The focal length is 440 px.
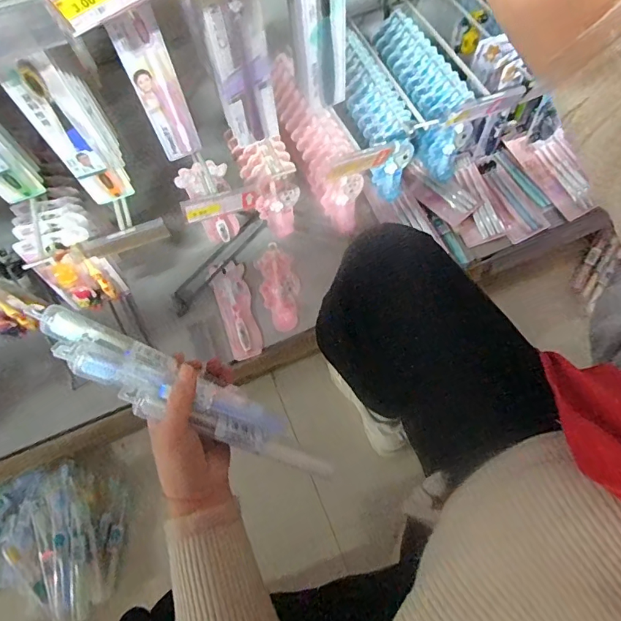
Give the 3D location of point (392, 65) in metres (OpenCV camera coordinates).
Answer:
(0.148, -0.444, 0.803)

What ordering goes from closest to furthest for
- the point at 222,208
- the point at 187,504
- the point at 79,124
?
the point at 187,504 → the point at 79,124 → the point at 222,208

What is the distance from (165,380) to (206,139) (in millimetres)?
696

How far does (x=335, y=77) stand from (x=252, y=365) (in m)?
0.498

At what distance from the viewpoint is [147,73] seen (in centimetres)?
47.1

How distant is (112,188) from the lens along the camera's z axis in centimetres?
55.1

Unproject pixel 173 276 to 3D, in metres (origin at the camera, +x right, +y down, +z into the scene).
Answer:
(-0.287, -0.071, 0.929)

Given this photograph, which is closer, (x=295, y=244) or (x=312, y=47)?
(x=312, y=47)

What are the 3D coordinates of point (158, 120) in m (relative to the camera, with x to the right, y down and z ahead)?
(-0.181, -0.227, 0.528)

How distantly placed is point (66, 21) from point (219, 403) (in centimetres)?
33.3

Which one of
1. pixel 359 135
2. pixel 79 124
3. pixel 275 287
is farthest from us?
pixel 275 287

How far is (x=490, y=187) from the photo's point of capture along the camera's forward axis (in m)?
0.954

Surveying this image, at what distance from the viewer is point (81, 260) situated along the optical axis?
2.257ft

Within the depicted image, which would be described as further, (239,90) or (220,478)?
(239,90)

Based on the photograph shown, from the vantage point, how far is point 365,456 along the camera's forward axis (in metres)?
0.931

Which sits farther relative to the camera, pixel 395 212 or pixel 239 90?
pixel 395 212

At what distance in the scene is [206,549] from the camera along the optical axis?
0.357m

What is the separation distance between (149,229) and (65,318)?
0.707ft

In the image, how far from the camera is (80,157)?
48.8cm

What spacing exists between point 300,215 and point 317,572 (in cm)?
70.0

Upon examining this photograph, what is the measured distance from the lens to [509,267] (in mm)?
885

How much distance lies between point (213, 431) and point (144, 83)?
375mm

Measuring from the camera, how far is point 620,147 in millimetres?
230
